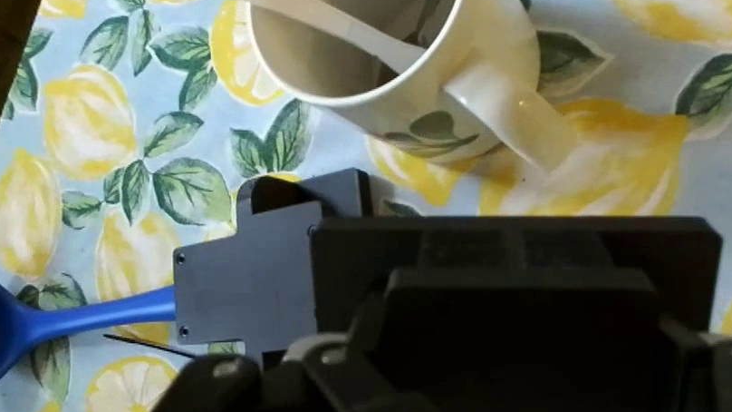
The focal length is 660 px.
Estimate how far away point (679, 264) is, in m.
0.16
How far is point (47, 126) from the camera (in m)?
0.44
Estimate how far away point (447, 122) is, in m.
0.24
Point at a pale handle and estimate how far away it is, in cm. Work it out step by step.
Pixel: (508, 106)
Edges: (494, 133), (532, 89)
Apparent size = sqrt((532 - 494)^2 + (133 - 89)^2) = 58 px
Actual size ≈ 1.8 cm
Distance = focal length * actual size / apparent size = 660 * 1.8 / 58 = 20.5 cm
